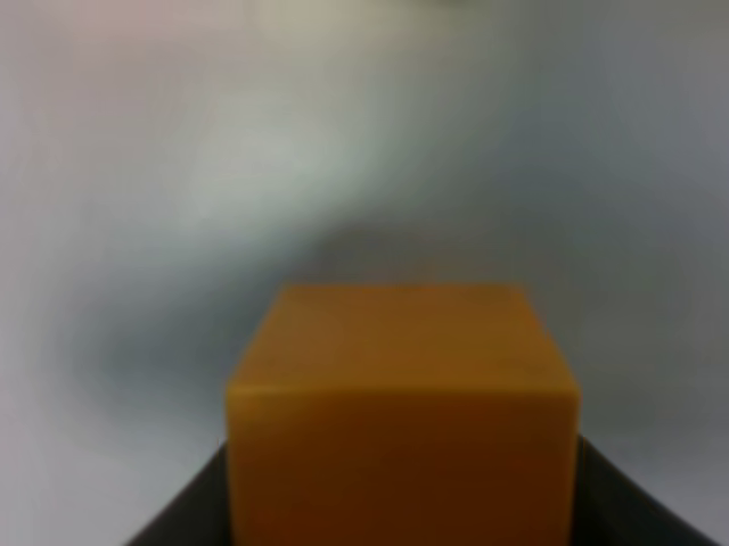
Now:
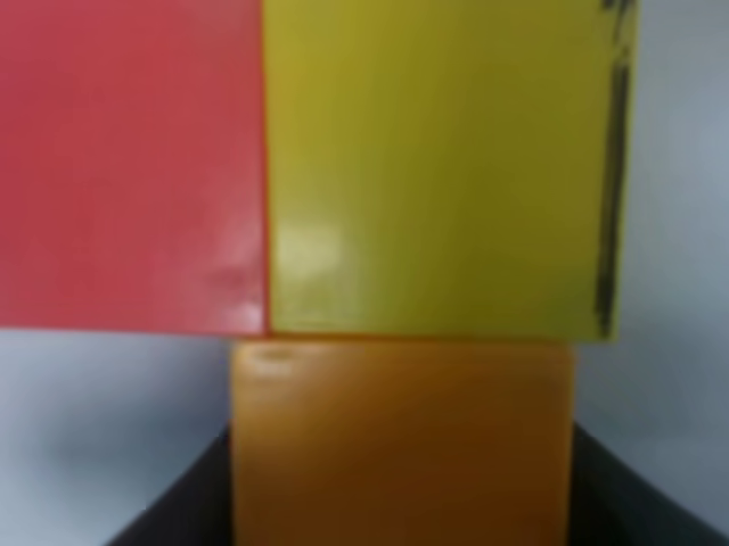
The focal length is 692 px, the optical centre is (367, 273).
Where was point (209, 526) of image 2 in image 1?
on the gripper
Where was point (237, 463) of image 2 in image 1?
on the gripper
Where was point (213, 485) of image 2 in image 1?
on the gripper
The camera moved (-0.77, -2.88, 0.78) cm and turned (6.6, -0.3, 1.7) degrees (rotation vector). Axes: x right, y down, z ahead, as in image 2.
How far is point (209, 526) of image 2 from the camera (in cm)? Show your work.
In image 1: it moves with the camera, so can't triangulate
Depth by eye ≈ 8.5 cm
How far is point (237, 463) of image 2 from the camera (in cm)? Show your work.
In image 1: it moves with the camera, so can't triangulate
Depth by eye ≈ 8.3 cm
